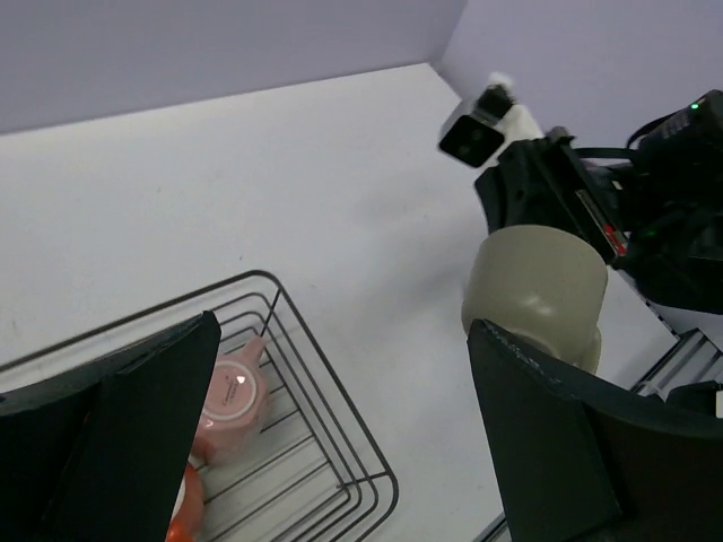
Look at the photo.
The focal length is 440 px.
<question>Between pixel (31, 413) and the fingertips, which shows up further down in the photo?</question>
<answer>In the photo, pixel (31, 413) appears further down.</answer>
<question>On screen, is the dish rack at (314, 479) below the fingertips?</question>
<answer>Yes.</answer>
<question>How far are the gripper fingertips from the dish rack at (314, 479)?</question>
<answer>Around 36.6 cm to the dish rack at (314, 479).</answer>
